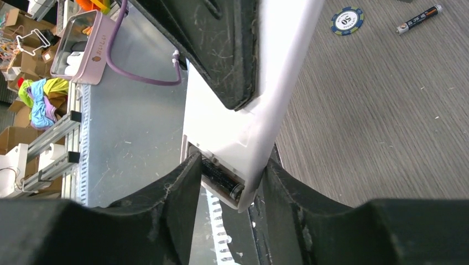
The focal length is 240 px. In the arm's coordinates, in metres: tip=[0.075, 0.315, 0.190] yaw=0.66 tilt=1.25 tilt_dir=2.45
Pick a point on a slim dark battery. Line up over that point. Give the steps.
Slim dark battery: at (428, 12)
Going straight down, the gripper lands at: (230, 160)
Offset right in the image ≈ 0.148 m
Offset up in the image ≈ 0.174 m
Image right, in the arm's axes = (cos(yaw), sin(yaw)) = (cos(0.66), sin(0.66)) = (0.790, 0.613)
Image up, in the arm's axes = (-sin(yaw), cos(yaw)) = (-0.613, 0.790)
Move = offset right × image right + offset up × image up = 0.148 × (0.790, 0.613) + 0.174 × (-0.613, 0.790) = (0.010, 0.228) m
New position = tip + move = (0.075, 0.315) + (0.010, 0.228) = (0.085, 0.543) m
Length of the move = √(0.010² + 0.228²) = 0.228 m
Lined up already (within 0.02 m)? 0.228 ≥ 0.02, so no
